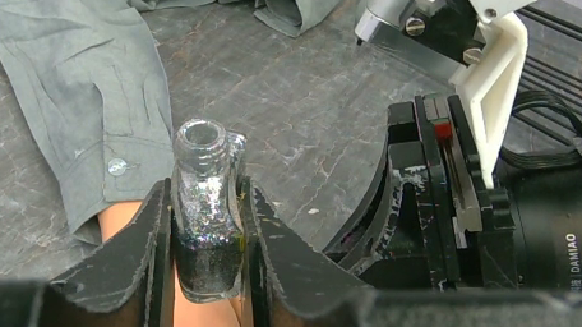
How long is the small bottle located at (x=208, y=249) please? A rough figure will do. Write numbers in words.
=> four centimetres
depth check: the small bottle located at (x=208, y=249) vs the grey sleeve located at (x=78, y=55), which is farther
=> the grey sleeve
